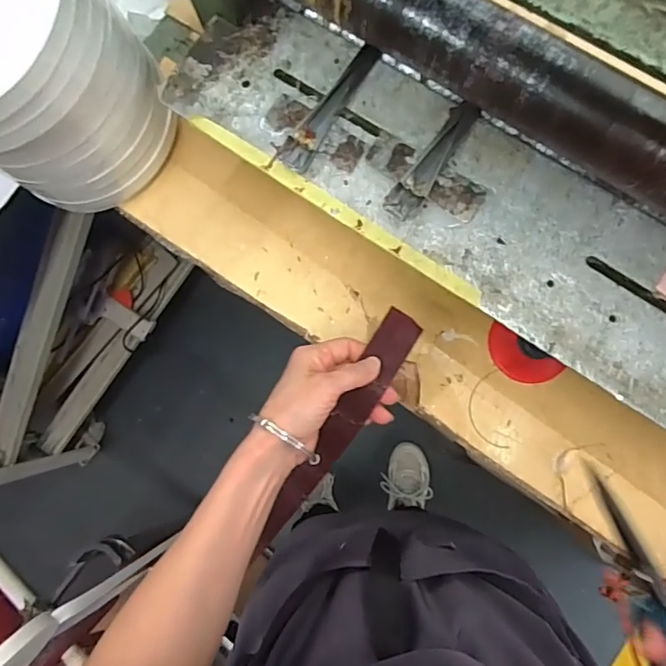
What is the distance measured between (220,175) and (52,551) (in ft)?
3.664

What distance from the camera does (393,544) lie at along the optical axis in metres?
0.503

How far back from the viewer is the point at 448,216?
36.8cm

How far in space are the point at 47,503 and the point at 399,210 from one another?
1.181m

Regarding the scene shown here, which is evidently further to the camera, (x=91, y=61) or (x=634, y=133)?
(x=91, y=61)

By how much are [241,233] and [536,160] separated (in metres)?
0.257

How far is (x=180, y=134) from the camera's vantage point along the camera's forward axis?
1.603 feet

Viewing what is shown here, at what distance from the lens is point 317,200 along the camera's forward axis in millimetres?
381

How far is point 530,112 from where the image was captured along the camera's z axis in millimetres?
333

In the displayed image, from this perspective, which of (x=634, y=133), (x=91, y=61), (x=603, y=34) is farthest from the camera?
(x=91, y=61)

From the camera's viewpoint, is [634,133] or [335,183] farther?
[335,183]

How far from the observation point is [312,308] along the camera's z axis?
467 mm

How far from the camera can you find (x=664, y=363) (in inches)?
13.55

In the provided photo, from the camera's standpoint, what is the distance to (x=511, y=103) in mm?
334

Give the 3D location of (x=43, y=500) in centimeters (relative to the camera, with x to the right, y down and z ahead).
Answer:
(-67.4, 38.8, 116.6)

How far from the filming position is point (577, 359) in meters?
0.350

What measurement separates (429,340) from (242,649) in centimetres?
34.2

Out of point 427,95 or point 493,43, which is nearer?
point 493,43

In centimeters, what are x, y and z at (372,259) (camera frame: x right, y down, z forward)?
(3.6, -6.8, 46.4)

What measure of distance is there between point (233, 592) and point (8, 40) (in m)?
0.384

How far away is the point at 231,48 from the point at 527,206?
0.862ft

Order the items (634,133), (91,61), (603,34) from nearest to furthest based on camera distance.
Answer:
(603,34) → (634,133) → (91,61)

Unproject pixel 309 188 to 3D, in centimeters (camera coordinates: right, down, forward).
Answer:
(-1.8, -10.9, 38.3)
